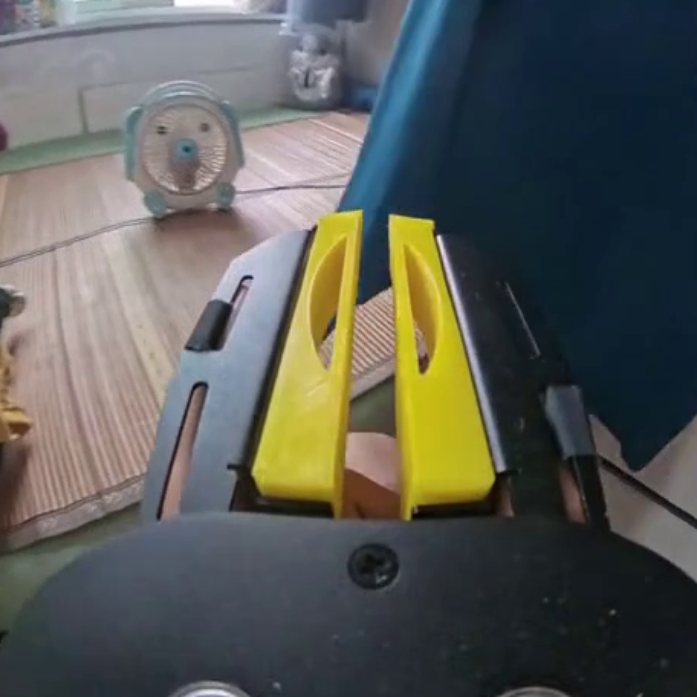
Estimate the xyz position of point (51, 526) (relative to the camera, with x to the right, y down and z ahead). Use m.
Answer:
(-0.367, 0.243, 0.456)

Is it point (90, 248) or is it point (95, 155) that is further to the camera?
point (95, 155)

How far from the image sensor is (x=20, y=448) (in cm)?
52.1

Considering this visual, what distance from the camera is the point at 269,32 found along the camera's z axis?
1755mm

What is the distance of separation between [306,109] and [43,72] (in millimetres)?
1274

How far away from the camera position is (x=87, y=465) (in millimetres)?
523

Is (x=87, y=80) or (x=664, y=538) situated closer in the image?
(x=664, y=538)

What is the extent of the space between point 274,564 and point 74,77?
83.31 inches

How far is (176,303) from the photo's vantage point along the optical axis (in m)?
0.777

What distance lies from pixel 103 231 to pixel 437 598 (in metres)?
1.135

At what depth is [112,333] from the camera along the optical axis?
69.9 centimetres

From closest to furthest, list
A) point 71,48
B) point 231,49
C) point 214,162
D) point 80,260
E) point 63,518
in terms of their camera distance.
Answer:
point 63,518
point 80,260
point 214,162
point 71,48
point 231,49

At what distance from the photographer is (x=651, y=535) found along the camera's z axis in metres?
0.965

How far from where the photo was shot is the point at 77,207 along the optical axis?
1.051m

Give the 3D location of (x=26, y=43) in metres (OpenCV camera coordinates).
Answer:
(-1.384, -1.131, 1.174)

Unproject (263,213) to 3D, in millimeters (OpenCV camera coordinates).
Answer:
(-224, -342, 1062)

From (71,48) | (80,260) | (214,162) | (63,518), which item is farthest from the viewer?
(71,48)

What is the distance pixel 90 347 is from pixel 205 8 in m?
1.949

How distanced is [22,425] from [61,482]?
9.7cm

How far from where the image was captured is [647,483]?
3.563 ft

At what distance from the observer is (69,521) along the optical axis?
0.467 meters

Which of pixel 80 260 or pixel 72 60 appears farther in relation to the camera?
pixel 72 60

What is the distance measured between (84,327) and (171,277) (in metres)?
0.209
